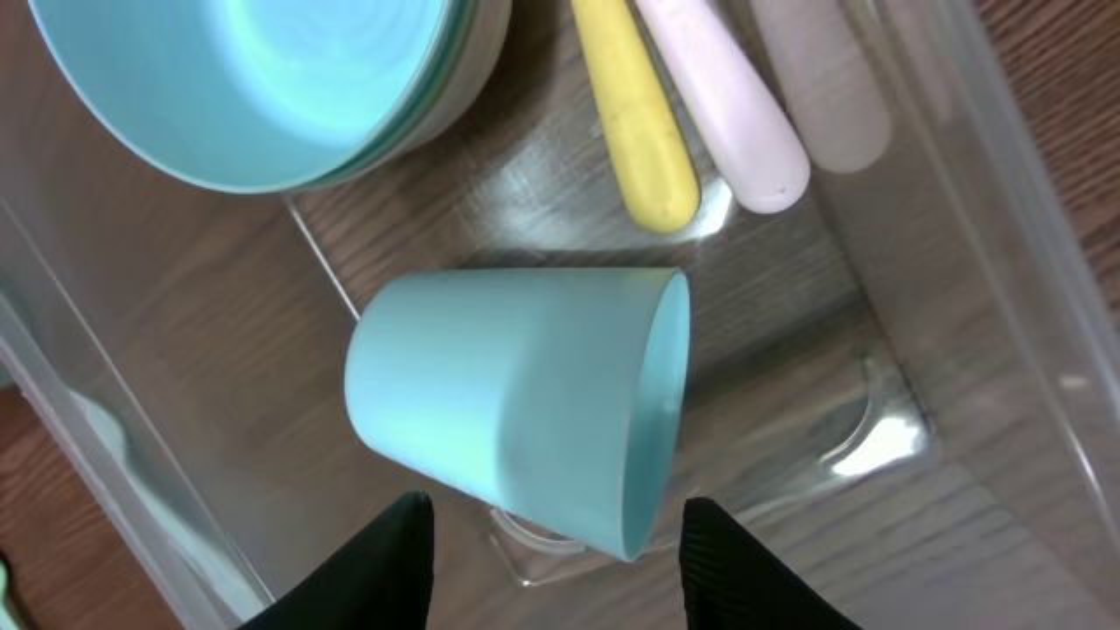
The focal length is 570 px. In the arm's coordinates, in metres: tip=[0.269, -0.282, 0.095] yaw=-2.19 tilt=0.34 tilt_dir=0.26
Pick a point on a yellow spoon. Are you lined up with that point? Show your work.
Yellow spoon: pixel (648, 147)
Where the gripper would land: (590, 449)
Offset right in the image ≈ 0.001 m
Offset up in the image ≈ 0.064 m
Image right, in the arm's axes = (cos(yaw), sin(yaw)) = (cos(-2.19), sin(-2.19)) = (-0.580, -0.814)
Image up, in the arm's axes = (-sin(yaw), cos(yaw)) = (0.814, -0.580)
Move = offset right × image right + offset up × image up = 0.001 × (-0.580, -0.814) + 0.064 × (0.814, -0.580) = (0.052, -0.038) m
New position = tip + move = (0.269, -0.282) + (0.052, -0.038) = (0.321, -0.320) m
Distance to move = √(0.052² + (-0.038)²) = 0.064 m
Lined up (within 0.02 m)? 0.064 ≥ 0.02, so no
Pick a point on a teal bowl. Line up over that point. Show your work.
Teal bowl: pixel (251, 90)
Where the gripper would land: (590, 449)
Offset right in the image ≈ -0.125 m
Offset up in the image ≈ 0.082 m
Image right, in the arm's axes = (cos(yaw), sin(yaw)) = (cos(-2.19), sin(-2.19)) = (-0.580, -0.814)
Image up, in the arm's axes = (-sin(yaw), cos(yaw)) = (0.814, -0.580)
Move = offset right × image right + offset up × image up = -0.125 × (-0.580, -0.814) + 0.082 × (0.814, -0.580) = (0.139, 0.054) m
New position = tip + move = (0.269, -0.282) + (0.139, 0.054) = (0.408, -0.228) m
Distance to move = √(0.139² + 0.054²) = 0.149 m
Lined up before moving (within 0.02 m)? 0.149 ≥ 0.02, so no
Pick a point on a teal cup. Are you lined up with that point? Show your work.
Teal cup: pixel (518, 364)
Where the gripper would land: (590, 449)
Offset right in the image ≈ -0.019 m
Offset up in the image ≈ 0.013 m
Image right, in the arm's axes = (cos(yaw), sin(yaw)) = (cos(-2.19), sin(-2.19)) = (-0.580, -0.814)
Image up, in the arm's axes = (-sin(yaw), cos(yaw)) = (0.814, -0.580)
Move = offset right × image right + offset up × image up = -0.019 × (-0.580, -0.814) + 0.013 × (0.814, -0.580) = (0.022, 0.008) m
New position = tip + move = (0.269, -0.282) + (0.022, 0.008) = (0.291, -0.274) m
Distance to move = √(0.022² + 0.008²) = 0.023 m
Lined up (within 0.02 m)? 0.023 ≥ 0.02, so no
